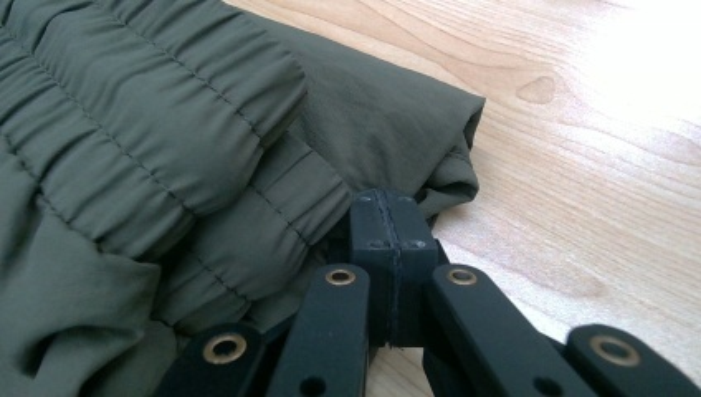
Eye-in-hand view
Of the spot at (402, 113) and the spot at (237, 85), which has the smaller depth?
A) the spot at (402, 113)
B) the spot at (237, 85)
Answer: B) the spot at (237, 85)
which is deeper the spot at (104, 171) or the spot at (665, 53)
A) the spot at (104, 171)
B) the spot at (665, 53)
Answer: B) the spot at (665, 53)
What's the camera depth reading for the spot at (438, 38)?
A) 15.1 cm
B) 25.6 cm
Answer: A) 15.1 cm
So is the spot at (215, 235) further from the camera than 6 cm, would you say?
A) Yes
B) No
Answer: A) Yes
